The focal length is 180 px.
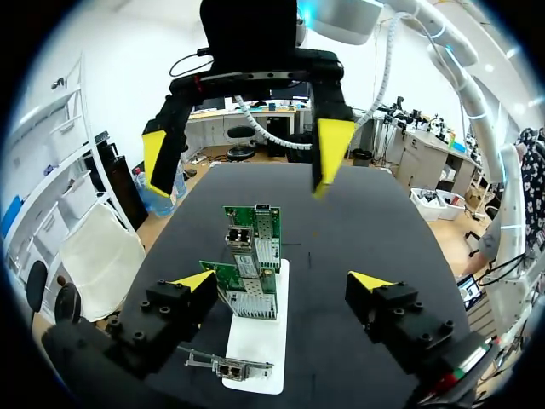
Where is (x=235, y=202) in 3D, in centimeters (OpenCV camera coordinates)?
(-11.9, -1.6, 46.0)

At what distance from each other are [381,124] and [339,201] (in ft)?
7.73

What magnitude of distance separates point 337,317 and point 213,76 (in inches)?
12.91

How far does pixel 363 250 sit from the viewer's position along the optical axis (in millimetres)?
326

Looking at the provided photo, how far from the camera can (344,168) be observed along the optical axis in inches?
23.85

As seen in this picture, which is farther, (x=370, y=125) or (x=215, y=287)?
(x=370, y=125)

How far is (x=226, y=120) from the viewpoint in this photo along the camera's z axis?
271.2 centimetres

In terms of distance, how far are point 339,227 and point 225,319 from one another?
291 mm

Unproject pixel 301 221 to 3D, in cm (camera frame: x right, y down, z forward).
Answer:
(4.5, 2.8, 40.0)

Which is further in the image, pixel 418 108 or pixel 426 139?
pixel 418 108

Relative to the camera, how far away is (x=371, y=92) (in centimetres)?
209.5

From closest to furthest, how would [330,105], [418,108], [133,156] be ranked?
[330,105] → [133,156] → [418,108]

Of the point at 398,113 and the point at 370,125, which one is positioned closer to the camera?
the point at 398,113

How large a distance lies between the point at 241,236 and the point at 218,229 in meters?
0.28

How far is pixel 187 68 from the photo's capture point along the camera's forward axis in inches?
79.20

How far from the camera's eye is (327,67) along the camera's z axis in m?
0.10

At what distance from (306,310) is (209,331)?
0.15m

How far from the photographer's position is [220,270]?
0.14 metres

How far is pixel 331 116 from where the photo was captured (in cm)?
9.7

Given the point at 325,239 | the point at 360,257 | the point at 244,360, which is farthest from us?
the point at 325,239

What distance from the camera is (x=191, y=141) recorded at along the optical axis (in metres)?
2.66

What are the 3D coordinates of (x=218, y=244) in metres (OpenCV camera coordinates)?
(-0.128, 0.075, 0.346)

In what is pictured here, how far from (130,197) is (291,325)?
1850 mm
